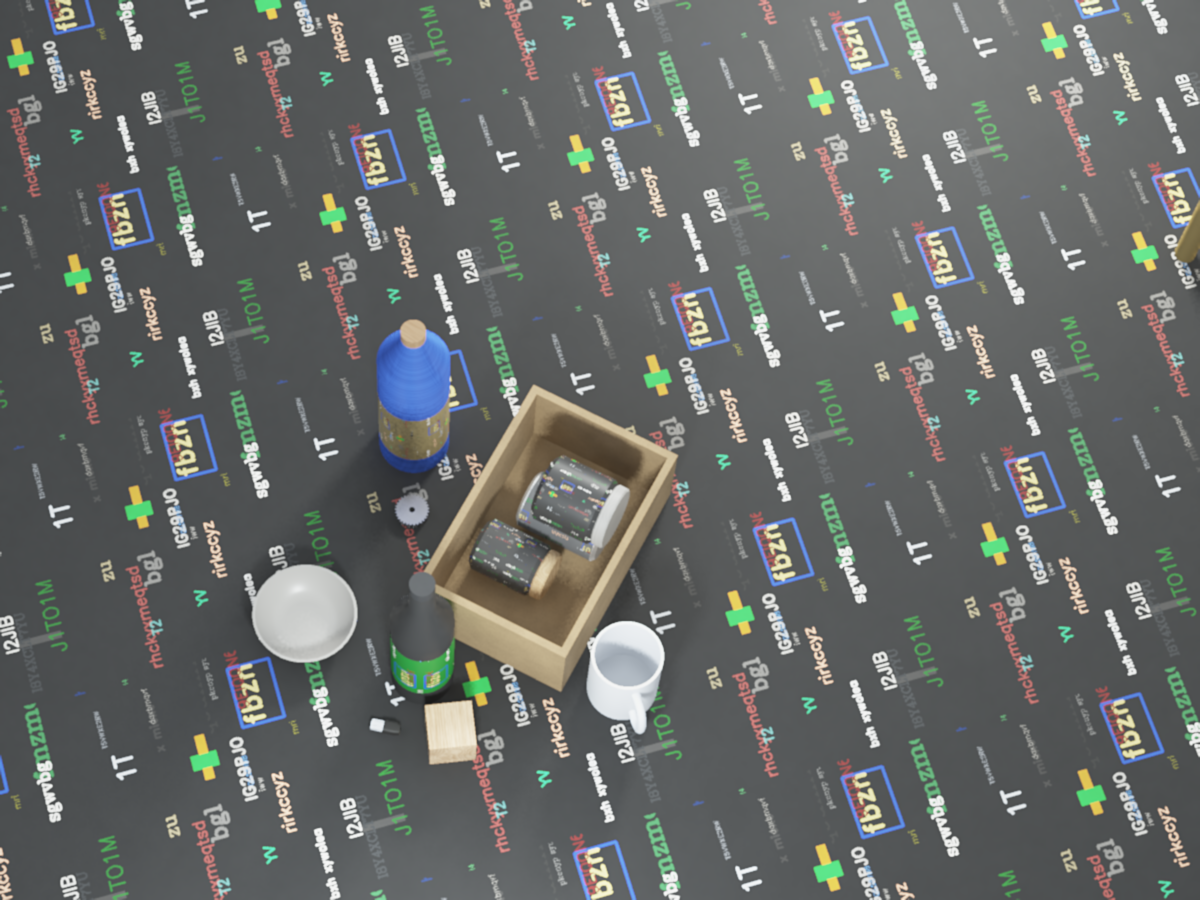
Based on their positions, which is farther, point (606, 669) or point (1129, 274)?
point (1129, 274)

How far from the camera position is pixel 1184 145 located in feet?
12.823

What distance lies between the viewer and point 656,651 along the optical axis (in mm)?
3478

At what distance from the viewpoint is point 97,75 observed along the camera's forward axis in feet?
12.663

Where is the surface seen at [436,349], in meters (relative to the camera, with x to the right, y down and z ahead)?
(-0.194, -0.119, 3.426)

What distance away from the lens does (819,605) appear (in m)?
3.603

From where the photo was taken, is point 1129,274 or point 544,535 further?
point 1129,274

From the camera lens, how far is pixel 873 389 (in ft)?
12.240

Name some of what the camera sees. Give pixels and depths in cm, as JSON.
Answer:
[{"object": "jar", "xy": [579, 501], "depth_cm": 346.8}, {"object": "bowl", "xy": [304, 613], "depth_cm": 355.6}]

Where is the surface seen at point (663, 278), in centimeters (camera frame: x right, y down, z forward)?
(8.3, -22.5, 378.1)

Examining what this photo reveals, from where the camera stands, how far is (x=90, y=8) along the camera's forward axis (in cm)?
390.2

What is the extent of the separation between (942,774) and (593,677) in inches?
17.58

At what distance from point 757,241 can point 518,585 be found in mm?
603

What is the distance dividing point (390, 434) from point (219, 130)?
546mm

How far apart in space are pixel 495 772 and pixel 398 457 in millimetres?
419

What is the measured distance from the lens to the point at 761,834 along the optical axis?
3.476 m

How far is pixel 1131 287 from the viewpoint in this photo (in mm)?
3814
